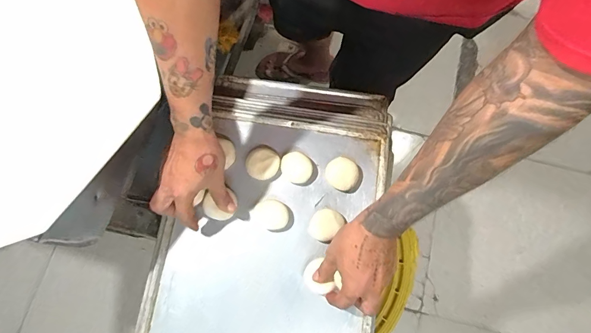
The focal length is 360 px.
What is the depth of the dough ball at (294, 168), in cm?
57.5
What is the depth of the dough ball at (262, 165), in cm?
57.6
